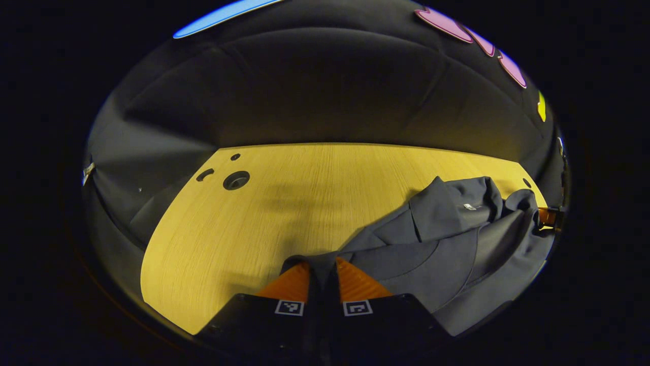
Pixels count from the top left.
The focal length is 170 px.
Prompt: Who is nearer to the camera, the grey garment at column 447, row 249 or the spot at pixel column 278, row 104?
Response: the grey garment at column 447, row 249

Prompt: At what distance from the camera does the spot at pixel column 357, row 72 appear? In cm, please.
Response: 17.7 cm

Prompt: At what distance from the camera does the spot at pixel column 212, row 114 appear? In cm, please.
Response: 23.7 cm

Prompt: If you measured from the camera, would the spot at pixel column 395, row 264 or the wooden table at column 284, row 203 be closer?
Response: the spot at pixel column 395, row 264

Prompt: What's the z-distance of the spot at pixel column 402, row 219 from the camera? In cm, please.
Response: 18.4 cm

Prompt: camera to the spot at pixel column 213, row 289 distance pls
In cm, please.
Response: 12.0 cm

